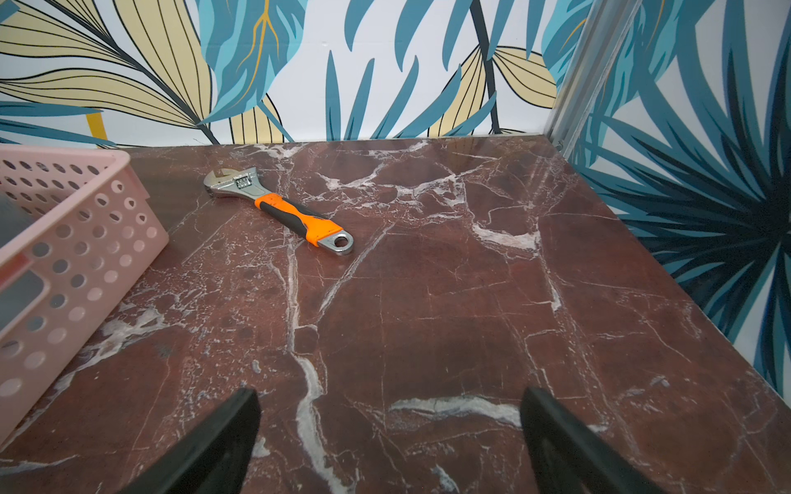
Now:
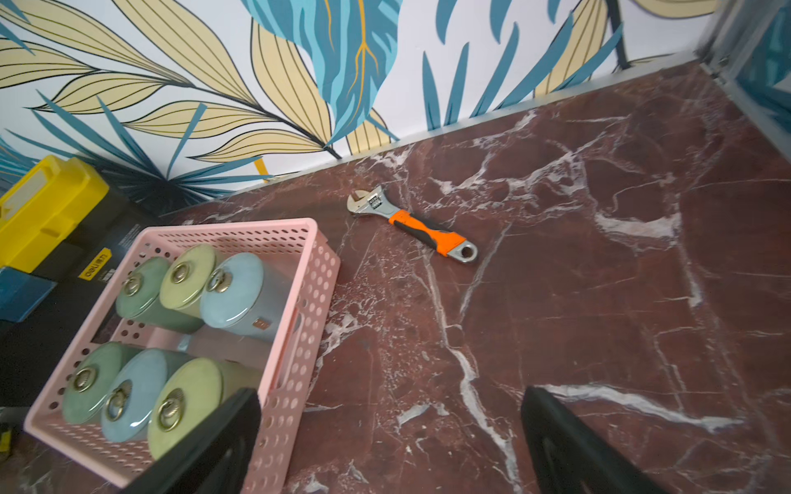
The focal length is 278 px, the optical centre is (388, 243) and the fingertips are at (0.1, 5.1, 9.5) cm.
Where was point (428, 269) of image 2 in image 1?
[291, 260]
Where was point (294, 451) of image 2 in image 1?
out of view
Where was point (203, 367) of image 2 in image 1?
out of view
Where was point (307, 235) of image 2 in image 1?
[106, 172]
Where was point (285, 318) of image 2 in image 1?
out of view
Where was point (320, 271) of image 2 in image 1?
[119, 234]
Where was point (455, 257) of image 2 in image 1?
[326, 246]
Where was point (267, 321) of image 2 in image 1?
out of view
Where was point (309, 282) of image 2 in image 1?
[86, 236]
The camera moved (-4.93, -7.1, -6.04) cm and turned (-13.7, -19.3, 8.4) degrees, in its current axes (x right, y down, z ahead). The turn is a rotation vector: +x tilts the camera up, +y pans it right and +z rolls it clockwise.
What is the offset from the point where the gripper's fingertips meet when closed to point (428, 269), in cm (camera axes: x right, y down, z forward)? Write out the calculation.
Same point in image 1: (291, 260)
Lens distortion: small
With the camera's turn undone = (291, 260) rotated by (13.7, 19.3, -8.4) degrees = (386, 200)
Disparity in y = 200 - 269 = -69 px
Pixels from centre = 200 - 243 = -43 px
Depth = (focal length * move down - pixels from centre * move ahead) / disparity = (278 * (-7.1) - (-43) * (-6.04)) / (-69) = (-1973.8 - 259.72) / (-69) = -2233.52 / (-69) = 32.4 cm
Right of the camera = (x - centre x) * depth / focal length = (428 - 388) * 32.4 / 278 = 4.7 cm
Down from the camera = (y - centre y) * depth / focal length = (269 - 243) * 32.4 / 278 = 3.0 cm
Offset = (right, down, depth) - fingertips = (4.7, 3.0, 32.4) - (0.1, 5.1, 9.5) = (4.6, -2.1, 22.9) cm
Between the fingers? no
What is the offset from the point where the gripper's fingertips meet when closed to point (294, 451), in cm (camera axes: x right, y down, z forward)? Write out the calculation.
Same point in image 1: out of view, so can't triangulate
Depth by eye ≈ 28.7 cm
Right of the camera ≈ -9.7 cm
Down from the camera ≈ 20.1 cm
Offset = (right, down, depth) - fingertips = (-9.7, 20.1, 28.7) - (0.1, 5.1, 9.5) = (-9.8, 15.0, 19.2) cm
Between the fingers? no
